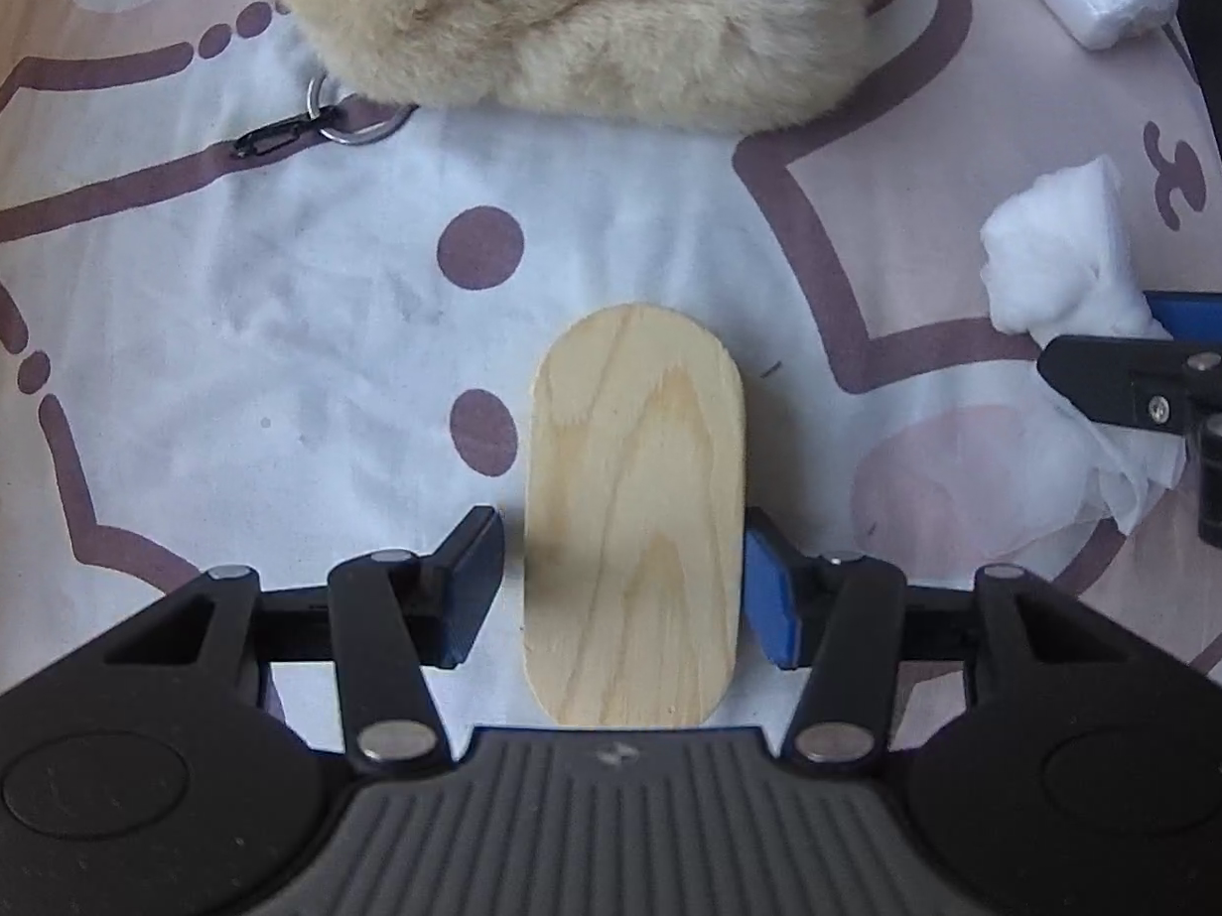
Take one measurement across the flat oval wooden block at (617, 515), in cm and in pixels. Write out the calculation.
Physical size ≈ 4.2 cm
Endpoints: (525, 511), (743, 521)
Size in pixels = sqrt((743 - 525)^2 + (521 - 511)^2) = 218 px
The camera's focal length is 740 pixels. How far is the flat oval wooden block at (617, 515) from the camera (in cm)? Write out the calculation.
Depth = focal length * physical size / size in pixels = 740 * 4.2 / 218 = 14.3 cm
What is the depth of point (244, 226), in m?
0.175
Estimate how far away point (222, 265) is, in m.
0.174
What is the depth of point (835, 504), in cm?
16.7
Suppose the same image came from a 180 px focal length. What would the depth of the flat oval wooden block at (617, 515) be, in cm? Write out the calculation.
Depth = focal length * physical size / size in pixels = 180 * 4.2 / 218 = 3.5 cm
